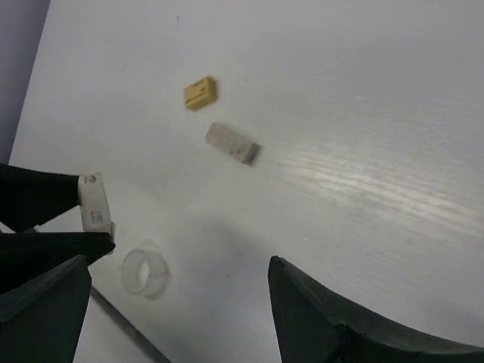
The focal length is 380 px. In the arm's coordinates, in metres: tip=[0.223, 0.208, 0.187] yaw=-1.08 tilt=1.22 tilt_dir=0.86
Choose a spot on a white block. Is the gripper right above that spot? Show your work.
White block: pixel (231, 142)
Going straight down, the gripper lands at: (352, 277)
Error right in the picture ≈ -0.091 m
Error up in the picture ≈ 0.120 m
Picture right, in the arm's axes = (cos(yaw), sin(yaw)) = (cos(-1.08), sin(-1.08)) = (0.471, -0.882)
Picture up, in the arm's axes = (-sin(yaw), cos(yaw)) = (0.882, 0.471)
Move = error right · picture right + error up · picture up = -0.091 · (0.471, -0.882) + 0.120 · (0.882, 0.471) = (0.063, 0.137) m
Target = tip + move = (0.223, 0.208) + (0.063, 0.137) = (0.286, 0.345) m
Length of the move = √(0.063² + 0.137²) = 0.151 m
Lined up (within 0.02 m)? 0.151 ≥ 0.02, so no
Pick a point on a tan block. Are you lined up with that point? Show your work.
Tan block: pixel (200, 93)
Going straight down, the gripper lands at: (352, 277)
Error right in the picture ≈ -0.125 m
Error up in the picture ≈ 0.179 m
Picture right, in the arm's axes = (cos(yaw), sin(yaw)) = (cos(-1.08), sin(-1.08)) = (0.471, -0.882)
Picture up, in the arm's axes = (-sin(yaw), cos(yaw)) = (0.882, 0.471)
Move = error right · picture right + error up · picture up = -0.125 · (0.471, -0.882) + 0.179 · (0.882, 0.471) = (0.099, 0.195) m
Target = tip + move = (0.223, 0.208) + (0.099, 0.195) = (0.322, 0.403) m
Length of the move = √(0.099² + 0.195²) = 0.219 m
Lined up (within 0.02 m)? 0.219 ≥ 0.02, so no
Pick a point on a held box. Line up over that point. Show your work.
Held box: pixel (96, 204)
Going straight down, the gripper lands at: (352, 277)
Error right in the picture ≈ -0.122 m
Error up in the picture ≈ 0.049 m
Picture right, in the arm's axes = (cos(yaw), sin(yaw)) = (cos(-1.08), sin(-1.08)) = (0.471, -0.882)
Picture up, in the arm's axes = (-sin(yaw), cos(yaw)) = (0.882, 0.471)
Move = error right · picture right + error up · picture up = -0.122 · (0.471, -0.882) + 0.049 · (0.882, 0.471) = (-0.014, 0.131) m
Target = tip + move = (0.223, 0.208) + (-0.014, 0.131) = (0.209, 0.339) m
Length of the move = √((-0.014)² + 0.131²) = 0.132 m
Lined up before the move (within 0.02 m)? 0.132 ≥ 0.02, so no
